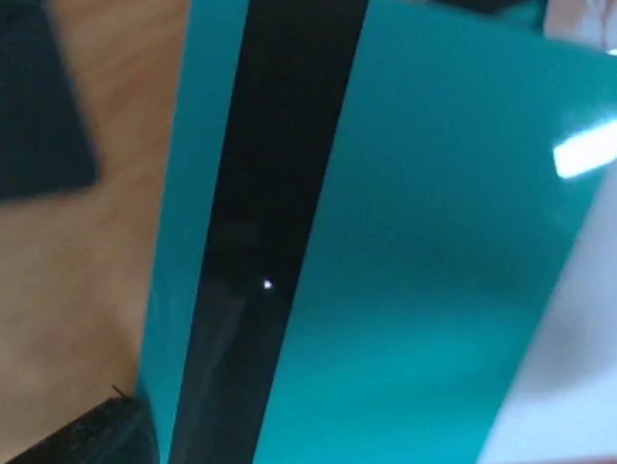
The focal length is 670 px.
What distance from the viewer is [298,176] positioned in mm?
83

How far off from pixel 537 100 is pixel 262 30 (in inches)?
1.34

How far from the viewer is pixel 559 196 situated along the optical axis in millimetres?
86

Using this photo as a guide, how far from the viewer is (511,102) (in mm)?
79

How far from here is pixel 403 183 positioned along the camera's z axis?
0.276 feet

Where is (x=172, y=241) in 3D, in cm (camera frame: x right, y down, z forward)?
(-1.7, 0.1, 8.7)

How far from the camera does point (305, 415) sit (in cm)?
10.3

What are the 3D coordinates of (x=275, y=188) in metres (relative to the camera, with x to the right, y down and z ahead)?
(-0.004, -0.005, 0.084)

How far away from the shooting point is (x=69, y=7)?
0.235ft

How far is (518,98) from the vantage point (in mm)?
79

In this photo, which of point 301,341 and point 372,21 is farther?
point 301,341

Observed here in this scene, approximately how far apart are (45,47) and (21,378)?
4.7 cm

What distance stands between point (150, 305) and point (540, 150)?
55mm

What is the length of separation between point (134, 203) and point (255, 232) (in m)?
0.015

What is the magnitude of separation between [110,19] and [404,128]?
35mm

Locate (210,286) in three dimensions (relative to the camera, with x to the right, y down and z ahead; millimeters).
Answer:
(-13, 7, 91)

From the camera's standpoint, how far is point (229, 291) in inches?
3.58

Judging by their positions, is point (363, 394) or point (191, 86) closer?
point (191, 86)

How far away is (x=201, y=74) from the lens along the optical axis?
0.076 m
